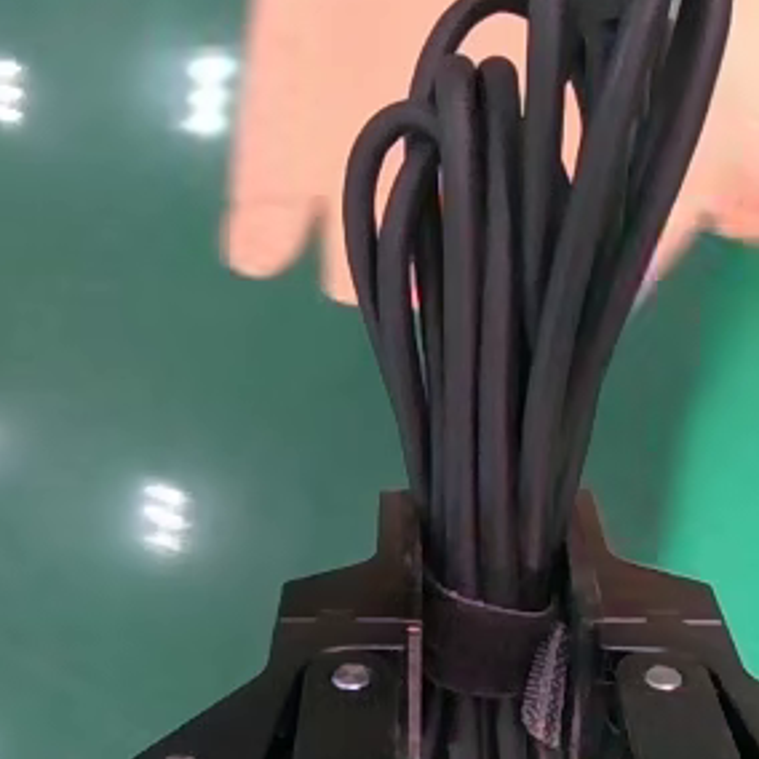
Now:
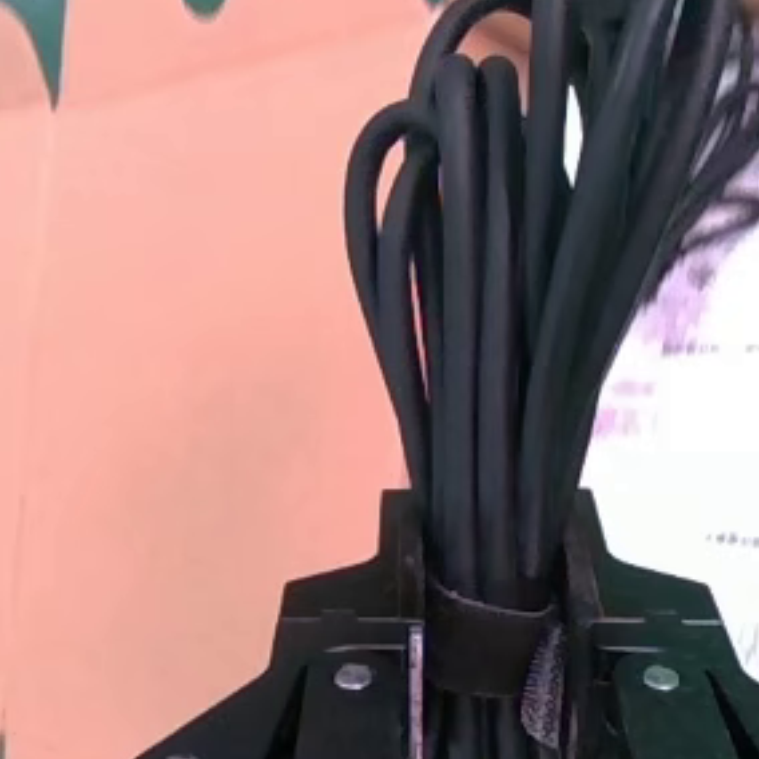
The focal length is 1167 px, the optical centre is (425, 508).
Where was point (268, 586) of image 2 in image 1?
hidden
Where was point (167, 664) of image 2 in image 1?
hidden
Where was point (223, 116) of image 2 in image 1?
out of view
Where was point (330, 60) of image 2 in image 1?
out of view
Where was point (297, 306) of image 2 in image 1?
out of view
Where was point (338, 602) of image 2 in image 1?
on the gripper
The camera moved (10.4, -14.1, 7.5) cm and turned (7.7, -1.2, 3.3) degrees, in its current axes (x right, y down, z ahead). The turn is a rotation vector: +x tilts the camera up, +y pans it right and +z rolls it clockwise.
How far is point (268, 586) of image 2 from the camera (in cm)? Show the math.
Match in image 1: hidden, so can't triangulate
Estimated depth ≈ 39.1 cm
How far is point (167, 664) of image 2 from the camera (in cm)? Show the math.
Match in image 1: hidden, so can't triangulate
Estimated depth ≈ 42.5 cm
